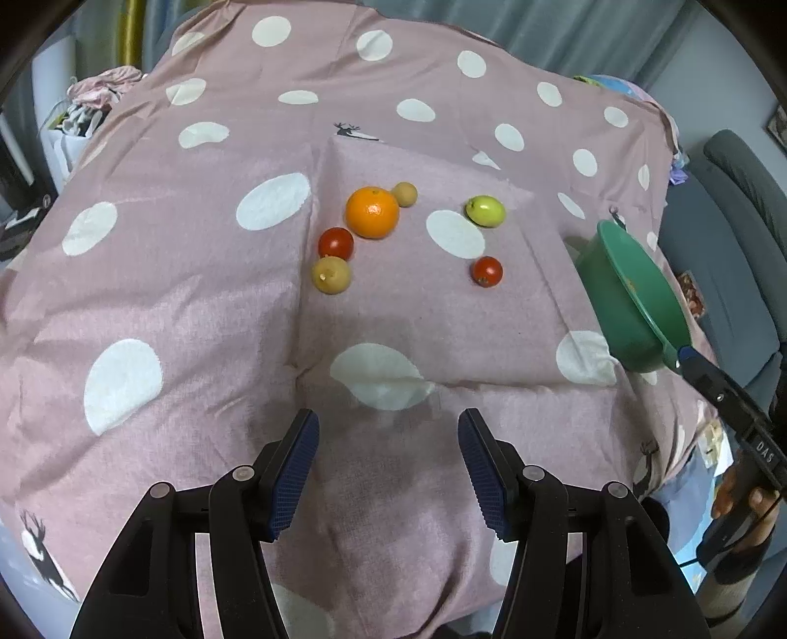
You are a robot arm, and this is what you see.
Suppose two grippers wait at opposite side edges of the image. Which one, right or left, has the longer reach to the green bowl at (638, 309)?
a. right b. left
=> b
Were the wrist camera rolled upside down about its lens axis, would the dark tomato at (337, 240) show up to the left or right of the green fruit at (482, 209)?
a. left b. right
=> b
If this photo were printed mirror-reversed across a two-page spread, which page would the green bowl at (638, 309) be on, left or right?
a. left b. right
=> a
